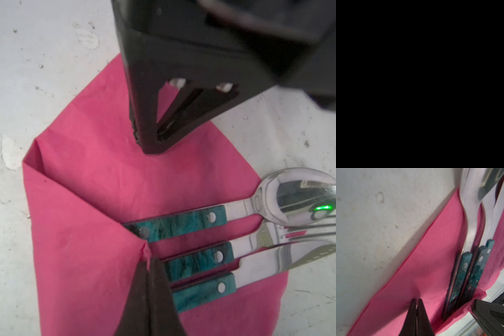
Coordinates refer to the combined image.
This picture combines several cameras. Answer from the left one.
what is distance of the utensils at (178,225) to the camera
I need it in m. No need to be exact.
Around 0.12 m

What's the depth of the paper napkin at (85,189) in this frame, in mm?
Around 108 mm

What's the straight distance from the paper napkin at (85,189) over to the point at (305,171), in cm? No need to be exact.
Around 17 cm

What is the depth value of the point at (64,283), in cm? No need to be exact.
Around 9 cm

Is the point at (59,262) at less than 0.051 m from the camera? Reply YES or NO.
NO

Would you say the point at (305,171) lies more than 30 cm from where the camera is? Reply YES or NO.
NO

